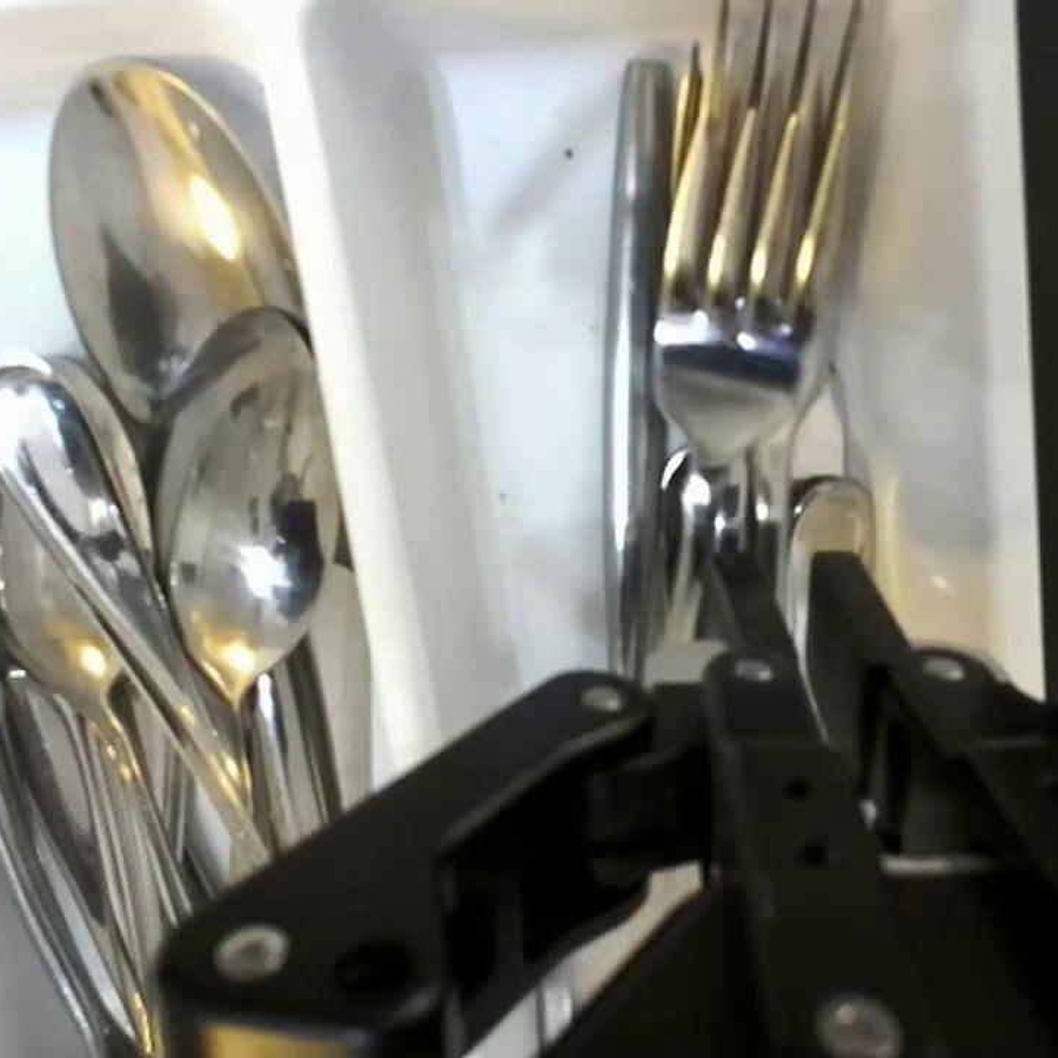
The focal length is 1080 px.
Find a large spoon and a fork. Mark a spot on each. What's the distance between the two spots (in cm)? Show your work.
Large spoon: at (36, 428), depth ~ 18.5 cm
Fork: at (760, 137), depth ~ 17.9 cm
Difference in the image plane ~ 13.2 cm
Depth difference = 18.5 - 17.9 = 0.6 cm
Distance = sqrt(difference in the image plane**2 + depth difference**2) = sqrt(13.2**2 + 0.6**2) = 13.2 cm
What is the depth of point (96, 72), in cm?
16.2
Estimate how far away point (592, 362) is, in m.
0.199
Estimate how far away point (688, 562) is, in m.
0.203
